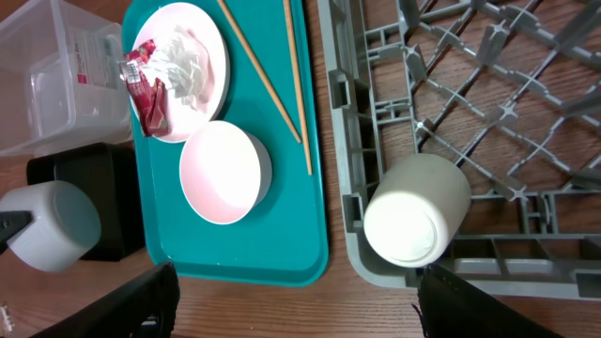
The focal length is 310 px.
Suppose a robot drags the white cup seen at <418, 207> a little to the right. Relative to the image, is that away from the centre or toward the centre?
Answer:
away from the centre
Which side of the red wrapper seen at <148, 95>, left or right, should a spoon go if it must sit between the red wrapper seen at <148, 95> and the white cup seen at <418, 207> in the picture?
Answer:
right
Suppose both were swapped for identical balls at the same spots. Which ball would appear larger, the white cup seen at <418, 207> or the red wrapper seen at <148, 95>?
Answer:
the white cup
